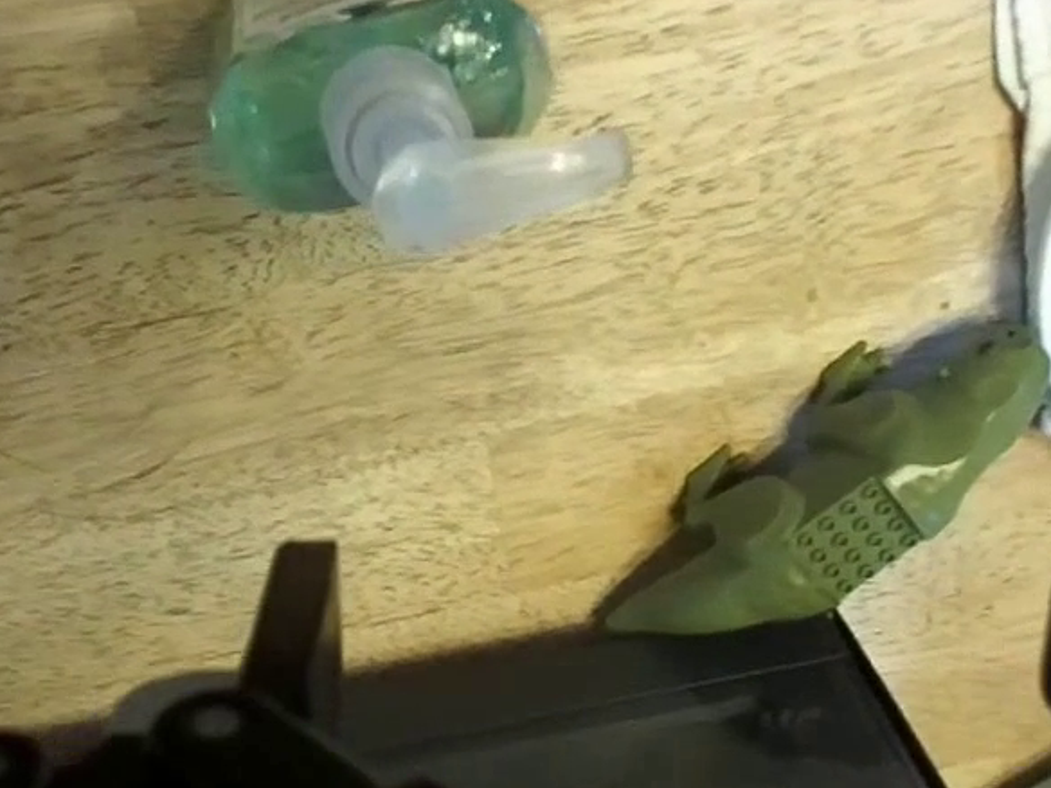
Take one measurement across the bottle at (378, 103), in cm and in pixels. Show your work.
Real size ≈ 7.1 cm
Opposite edges: (216, 159), (545, 46)
Apparent size = √((545 − 216)² + (159 − 46)²) = 348 px
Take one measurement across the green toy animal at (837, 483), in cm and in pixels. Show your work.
Real size ≈ 15.2 cm
Opposite edges: (643, 633), (1031, 335)
Apparent size = √((1031 − 643)² + (633 − 335)²) = 489 px
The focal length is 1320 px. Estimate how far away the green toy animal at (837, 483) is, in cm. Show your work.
Depth = focal length × real size / apparent size = 1320 × 15.2 / 489 = 41.0 cm
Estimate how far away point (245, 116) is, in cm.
26.4
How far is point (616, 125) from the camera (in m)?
0.385
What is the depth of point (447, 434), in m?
0.422
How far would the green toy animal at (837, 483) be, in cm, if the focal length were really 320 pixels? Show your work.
Depth = focal length × real size / apparent size = 320 × 15.2 / 489 = 9.9 cm
